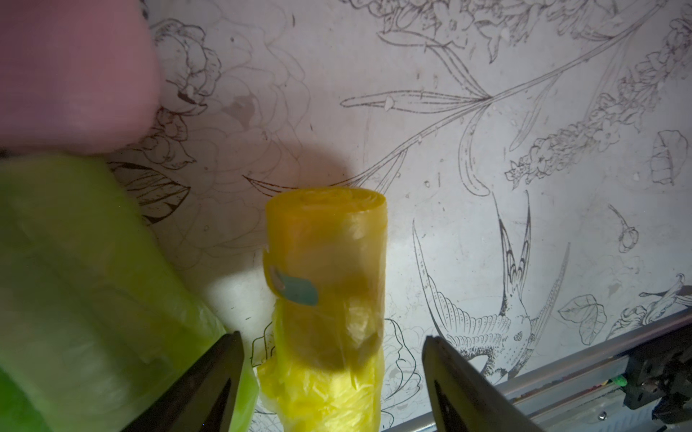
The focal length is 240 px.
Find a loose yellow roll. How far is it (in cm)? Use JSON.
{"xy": [325, 261], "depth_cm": 8.6}
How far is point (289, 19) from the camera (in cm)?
10.2
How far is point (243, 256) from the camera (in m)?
0.125
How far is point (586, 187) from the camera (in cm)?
16.4
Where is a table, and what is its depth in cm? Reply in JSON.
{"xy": [487, 149], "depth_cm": 13.9}
